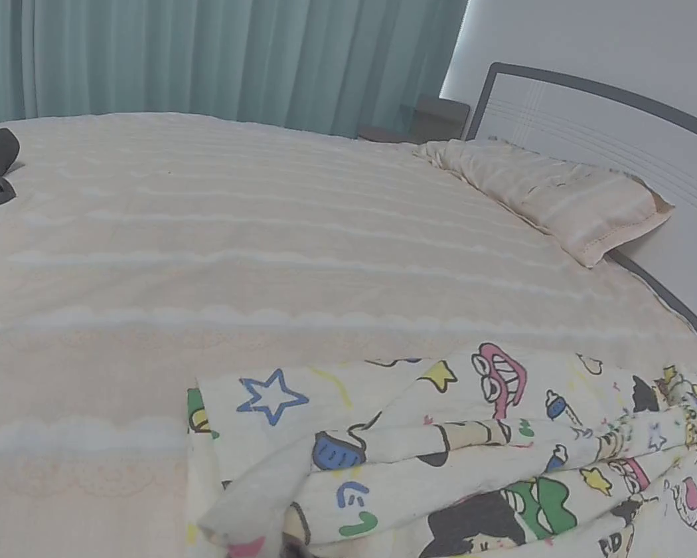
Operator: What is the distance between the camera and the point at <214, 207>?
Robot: Around 32.6 centimetres
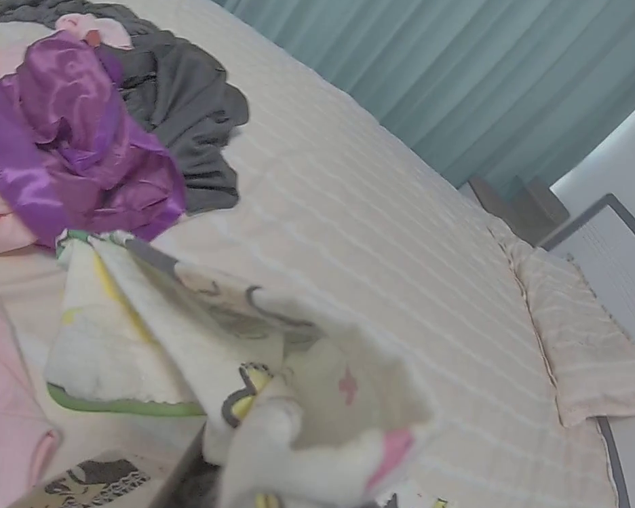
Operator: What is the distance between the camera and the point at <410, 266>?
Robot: Around 65.7 centimetres
